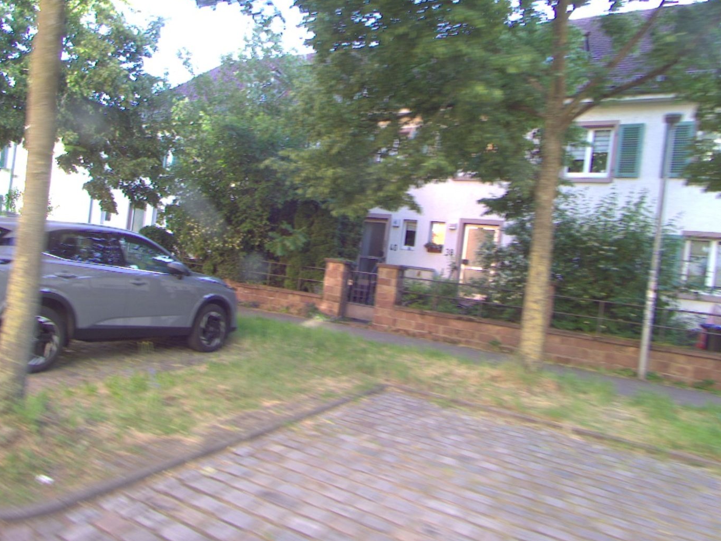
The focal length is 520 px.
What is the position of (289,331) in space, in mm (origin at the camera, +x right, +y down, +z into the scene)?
(-1312, 1078, 9441)

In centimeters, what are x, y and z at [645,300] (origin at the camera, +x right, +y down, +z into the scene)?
(567, 58, 1093)

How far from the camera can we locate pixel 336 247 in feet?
45.2

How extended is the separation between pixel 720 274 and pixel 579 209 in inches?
136

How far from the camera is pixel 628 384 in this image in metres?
9.52

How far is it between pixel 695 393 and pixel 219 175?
467 inches

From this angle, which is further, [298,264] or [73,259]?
[298,264]

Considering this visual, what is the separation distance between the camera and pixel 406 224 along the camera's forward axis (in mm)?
16788

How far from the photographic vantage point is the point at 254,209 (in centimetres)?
1387

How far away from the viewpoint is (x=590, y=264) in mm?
11829

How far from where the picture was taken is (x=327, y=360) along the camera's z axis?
7420 millimetres

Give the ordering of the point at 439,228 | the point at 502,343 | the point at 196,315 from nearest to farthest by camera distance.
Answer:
the point at 196,315 → the point at 502,343 → the point at 439,228

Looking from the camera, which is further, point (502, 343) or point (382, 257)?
point (382, 257)

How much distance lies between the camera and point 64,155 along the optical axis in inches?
134

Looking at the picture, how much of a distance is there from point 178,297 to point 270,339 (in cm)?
182

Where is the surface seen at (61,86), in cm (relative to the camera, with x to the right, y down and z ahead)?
(-206, -122, 342)

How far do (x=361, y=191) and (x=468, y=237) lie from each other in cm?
786

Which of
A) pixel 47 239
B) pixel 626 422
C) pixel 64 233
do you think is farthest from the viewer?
pixel 626 422

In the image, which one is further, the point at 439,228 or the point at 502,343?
the point at 439,228

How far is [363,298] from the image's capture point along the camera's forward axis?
16598mm

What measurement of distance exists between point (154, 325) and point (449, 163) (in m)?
4.24

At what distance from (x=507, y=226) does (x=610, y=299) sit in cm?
306

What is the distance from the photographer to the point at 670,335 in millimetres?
11444
